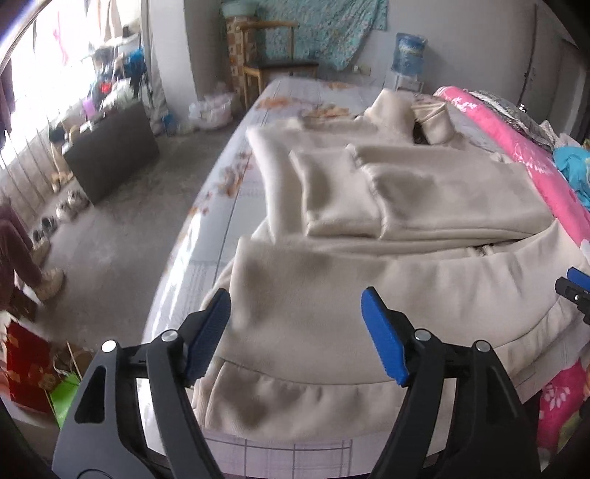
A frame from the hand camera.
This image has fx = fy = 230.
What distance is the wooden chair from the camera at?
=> 106.0 cm
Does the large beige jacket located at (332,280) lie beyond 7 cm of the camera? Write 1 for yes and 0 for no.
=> 1
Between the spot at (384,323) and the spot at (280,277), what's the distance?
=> 8.8 cm
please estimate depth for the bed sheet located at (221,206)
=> 21.2 cm
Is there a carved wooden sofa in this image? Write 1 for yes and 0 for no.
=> 0
